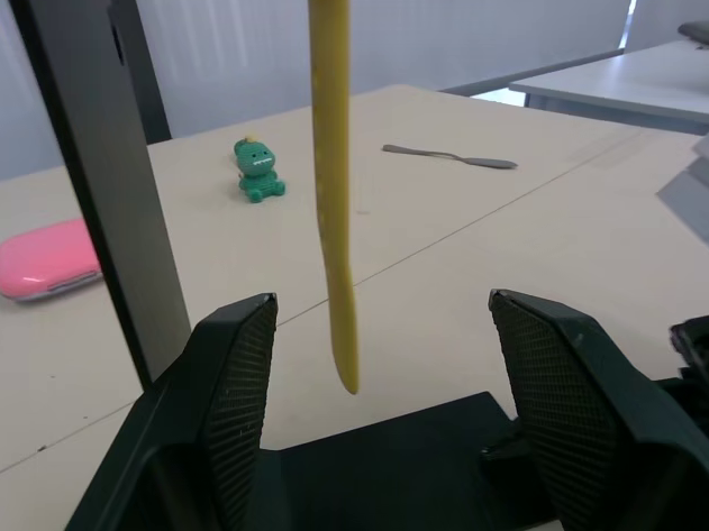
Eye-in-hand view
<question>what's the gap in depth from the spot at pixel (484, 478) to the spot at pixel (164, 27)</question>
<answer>19.0 in</answer>
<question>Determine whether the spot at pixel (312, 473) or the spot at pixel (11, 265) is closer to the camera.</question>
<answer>the spot at pixel (312, 473)</answer>
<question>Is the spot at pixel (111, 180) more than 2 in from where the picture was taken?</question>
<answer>yep</answer>
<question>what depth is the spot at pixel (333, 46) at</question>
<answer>2.8 in</answer>
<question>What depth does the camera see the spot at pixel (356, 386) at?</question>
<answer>4.5 in</answer>
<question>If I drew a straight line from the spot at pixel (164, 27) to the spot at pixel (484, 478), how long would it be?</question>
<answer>28.4 in</answer>
